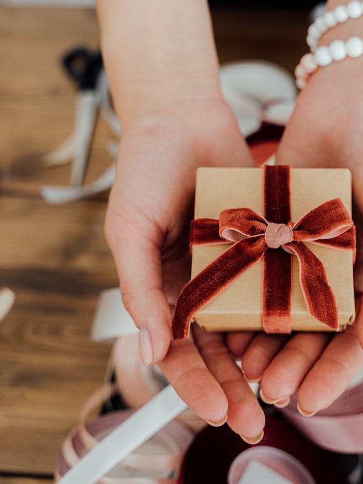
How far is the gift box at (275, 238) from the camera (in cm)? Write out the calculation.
Opposite edges: (176, 301), (354, 300)
True span across the view ≈ 7.0 cm
Apparent span = √((354 - 176)² + (301 - 300)²) = 178 px
Focal length ≈ 930 px
Depth = focal length × true span / apparent span = 930 × 7.0 / 178 = 36.6 cm
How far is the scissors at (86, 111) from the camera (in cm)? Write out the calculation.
Opposite edges: (94, 49), (71, 185)
True span across the view ≈ 7.7 cm
Apparent span = √((94 - 71)² + (185 - 49)²) = 138 px
Depth = focal length × true span / apparent span = 930 × 7.7 / 138 = 51.9 cm
